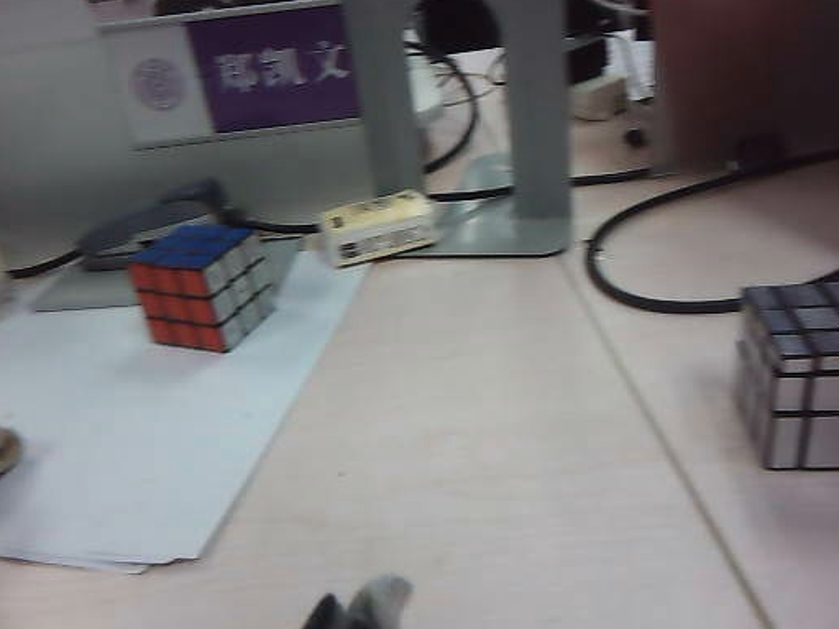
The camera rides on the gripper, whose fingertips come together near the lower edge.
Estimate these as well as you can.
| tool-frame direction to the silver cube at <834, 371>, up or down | Down. |
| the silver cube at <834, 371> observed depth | 28 centimeters. |
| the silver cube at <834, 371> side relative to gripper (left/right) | Right. |
